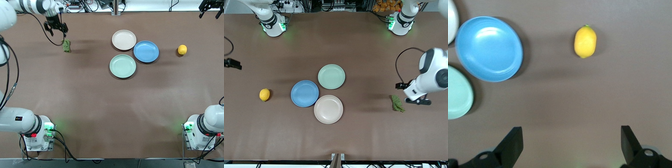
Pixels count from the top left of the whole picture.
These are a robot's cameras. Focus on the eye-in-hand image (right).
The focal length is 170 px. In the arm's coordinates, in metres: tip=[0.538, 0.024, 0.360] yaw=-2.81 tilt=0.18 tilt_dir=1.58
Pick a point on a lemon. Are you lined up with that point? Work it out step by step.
Lemon: pixel (585, 41)
Spot straight below the gripper: (584, 56)
Offset right in the picture ≈ 0.002 m
Offset up in the picture ≈ 0.045 m
Picture right, in the arm's axes = (cos(yaw), sin(yaw)) = (cos(-2.81), sin(-2.81)) = (-0.946, -0.326)
Picture up, in the arm's axes = (-sin(yaw), cos(yaw)) = (0.326, -0.946)
Move = offset right · picture right + offset up · picture up = 0.002 · (-0.946, -0.326) + 0.045 · (0.326, -0.946) = (0.013, -0.043) m
Goal = tip + move = (0.538, 0.024) + (0.013, -0.043) = (0.551, -0.019) m
Length of the move = √(0.013² + (-0.043)²) = 0.045 m
Lined up (within 0.02 m)? 0.045 ≥ 0.02, so no
